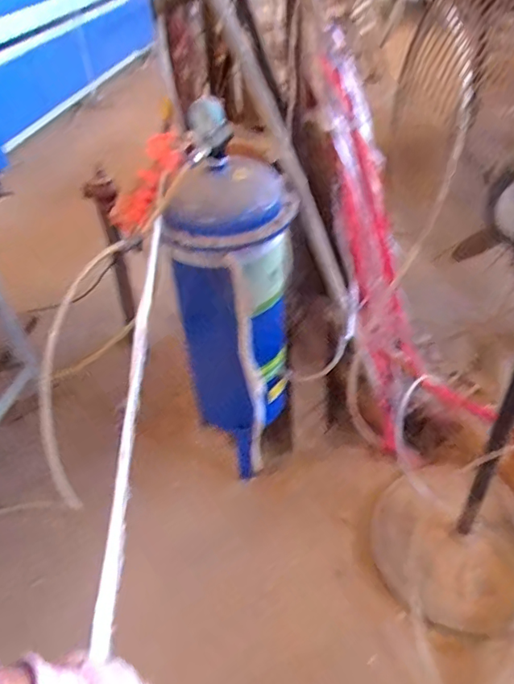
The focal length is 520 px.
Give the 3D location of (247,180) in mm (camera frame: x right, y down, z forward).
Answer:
(-19, -329, 1055)

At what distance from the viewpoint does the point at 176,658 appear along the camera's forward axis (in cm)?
124.9

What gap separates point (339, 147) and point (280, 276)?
34.3 cm

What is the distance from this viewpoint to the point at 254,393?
128.6cm

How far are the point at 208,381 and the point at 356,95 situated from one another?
841 millimetres

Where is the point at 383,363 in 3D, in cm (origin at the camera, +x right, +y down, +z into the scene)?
(36.2, 6.1, 148.8)

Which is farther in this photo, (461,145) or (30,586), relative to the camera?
(30,586)

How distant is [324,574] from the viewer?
1.331 meters

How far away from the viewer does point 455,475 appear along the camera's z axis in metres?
1.548

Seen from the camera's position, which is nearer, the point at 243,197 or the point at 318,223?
the point at 243,197

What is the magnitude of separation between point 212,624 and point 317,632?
0.865ft

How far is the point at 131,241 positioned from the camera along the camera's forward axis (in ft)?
3.056

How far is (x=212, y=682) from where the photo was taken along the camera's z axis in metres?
1.205

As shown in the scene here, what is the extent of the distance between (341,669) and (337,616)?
11.4 cm

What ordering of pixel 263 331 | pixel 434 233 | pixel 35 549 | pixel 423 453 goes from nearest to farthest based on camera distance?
pixel 434 233 → pixel 263 331 → pixel 35 549 → pixel 423 453

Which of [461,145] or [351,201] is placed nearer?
[461,145]

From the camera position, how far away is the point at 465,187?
3.546ft

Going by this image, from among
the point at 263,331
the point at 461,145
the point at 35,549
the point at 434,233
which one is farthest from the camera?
the point at 35,549

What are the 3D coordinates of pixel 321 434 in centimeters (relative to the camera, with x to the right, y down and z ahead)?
(19.7, 28.1, 157.8)

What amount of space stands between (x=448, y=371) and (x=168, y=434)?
3.141 feet

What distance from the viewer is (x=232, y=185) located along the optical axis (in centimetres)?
104.2

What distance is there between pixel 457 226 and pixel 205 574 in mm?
1073

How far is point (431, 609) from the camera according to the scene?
3.869ft
